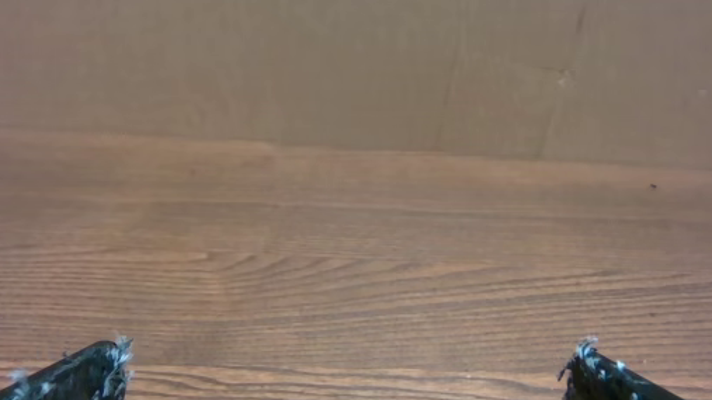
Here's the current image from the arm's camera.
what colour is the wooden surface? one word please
brown
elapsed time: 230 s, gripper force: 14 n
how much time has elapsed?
230 s
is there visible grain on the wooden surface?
yes, there is
Checking: how far is the spot at pixel (x=436, y=27) from my camera right now?
In camera coordinates, the spot at pixel (x=436, y=27) has a depth of 55.2 cm.
What is the depth value of the spot at pixel (x=35, y=364)?
The scene depth at the spot at pixel (x=35, y=364) is 28.2 cm.
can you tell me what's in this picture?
a bare wood-grain surface with a plain brown panel behind it, and two dark, frayed gripper tips poking in at the bottom corners.
Identify the one closer to the camera: the spot at pixel (x=627, y=280) or the brown cardboard wall at pixel (x=325, y=40).
For the spot at pixel (x=627, y=280) versus the brown cardboard wall at pixel (x=325, y=40), closer to the camera is the spot at pixel (x=627, y=280).
Now find how far the spot at pixel (x=35, y=364) is from the brown cardboard wall at pixel (x=325, y=40).
The spot at pixel (x=35, y=364) lies at a distance from the brown cardboard wall at pixel (x=325, y=40) of about 43.5 cm.
